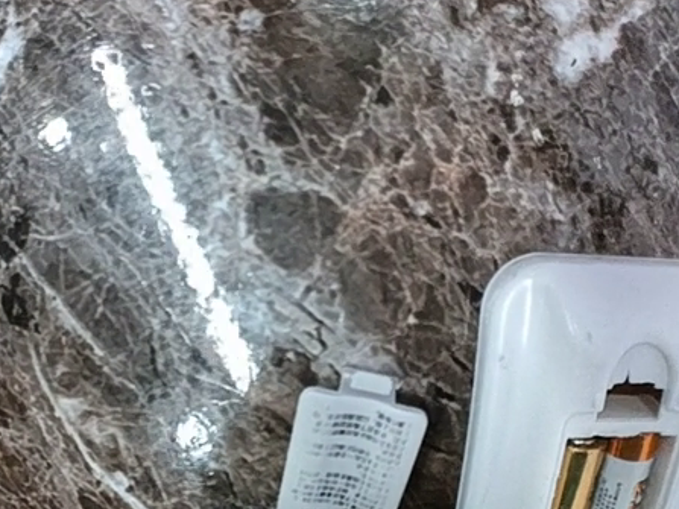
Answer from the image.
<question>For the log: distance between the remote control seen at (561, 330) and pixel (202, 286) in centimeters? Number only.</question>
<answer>6.5</answer>
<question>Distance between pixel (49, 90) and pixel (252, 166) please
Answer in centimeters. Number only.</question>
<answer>5.0</answer>
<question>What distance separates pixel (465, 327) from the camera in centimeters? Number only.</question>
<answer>9.5</answer>
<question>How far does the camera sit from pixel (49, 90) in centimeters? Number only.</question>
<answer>9.7</answer>
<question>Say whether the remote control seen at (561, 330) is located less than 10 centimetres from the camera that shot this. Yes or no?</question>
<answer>yes</answer>
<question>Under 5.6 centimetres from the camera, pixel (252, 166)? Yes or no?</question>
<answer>no</answer>
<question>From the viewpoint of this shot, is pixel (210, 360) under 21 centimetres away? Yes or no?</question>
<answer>yes</answer>
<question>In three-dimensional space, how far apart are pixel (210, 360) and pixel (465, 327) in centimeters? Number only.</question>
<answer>5.0</answer>
